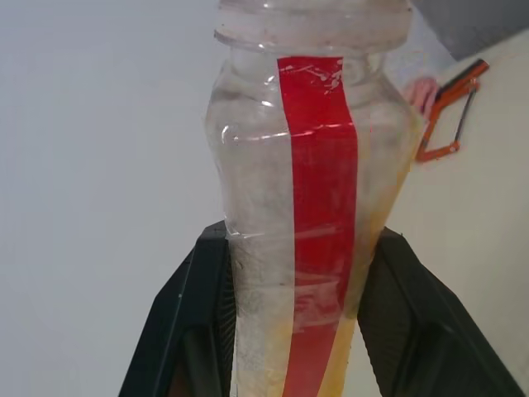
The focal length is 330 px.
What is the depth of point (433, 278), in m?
0.067
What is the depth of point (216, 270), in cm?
6.9
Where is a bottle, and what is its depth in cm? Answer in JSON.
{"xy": [312, 136], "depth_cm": 6.1}
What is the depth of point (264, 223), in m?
0.070
